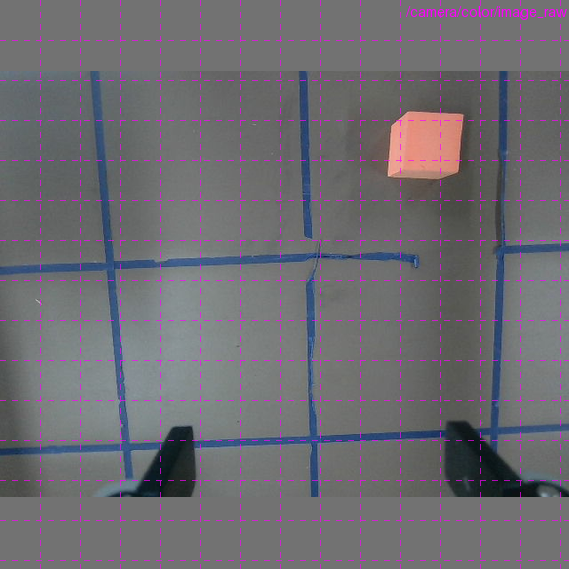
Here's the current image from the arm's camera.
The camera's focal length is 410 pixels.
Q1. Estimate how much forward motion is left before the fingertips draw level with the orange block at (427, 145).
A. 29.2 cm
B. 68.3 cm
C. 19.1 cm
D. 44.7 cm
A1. A. 29.2 cm

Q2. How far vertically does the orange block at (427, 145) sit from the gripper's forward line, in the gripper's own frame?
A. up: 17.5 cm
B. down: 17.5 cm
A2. A. up: 17.5 cm

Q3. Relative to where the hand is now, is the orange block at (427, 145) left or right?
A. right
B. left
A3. A. right

